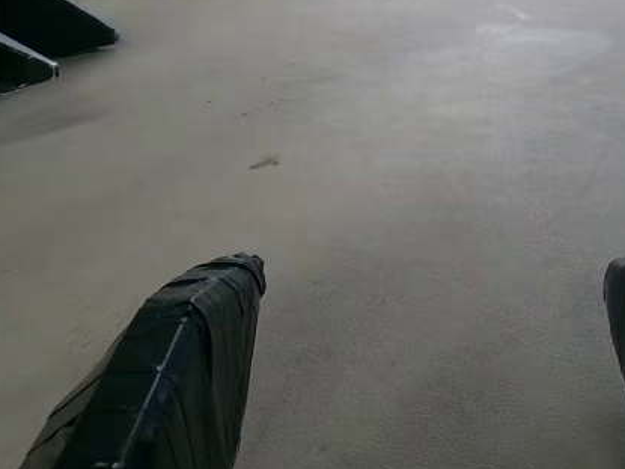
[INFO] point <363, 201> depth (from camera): 16 centimetres
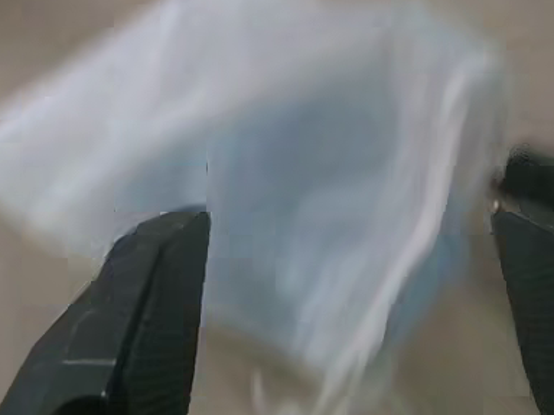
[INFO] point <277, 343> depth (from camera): 20 centimetres
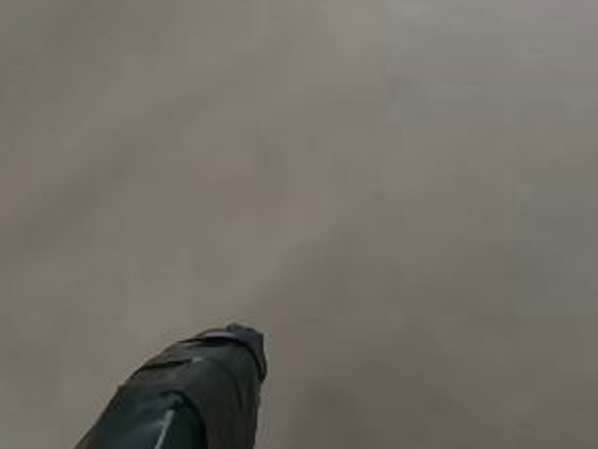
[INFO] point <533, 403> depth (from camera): 10 centimetres
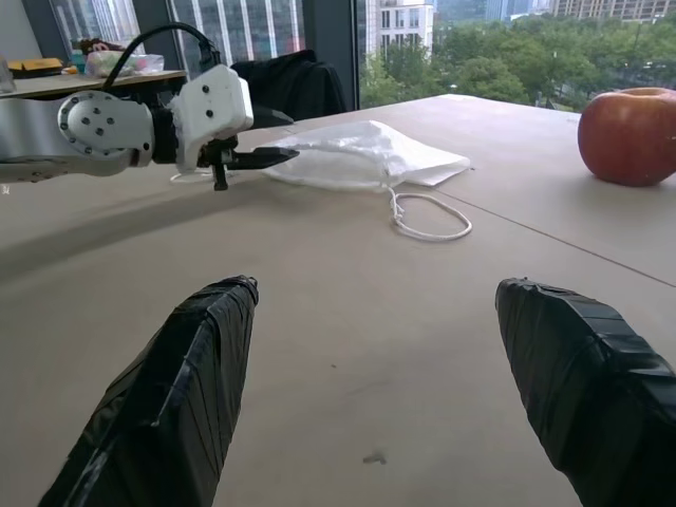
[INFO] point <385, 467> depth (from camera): 15 centimetres
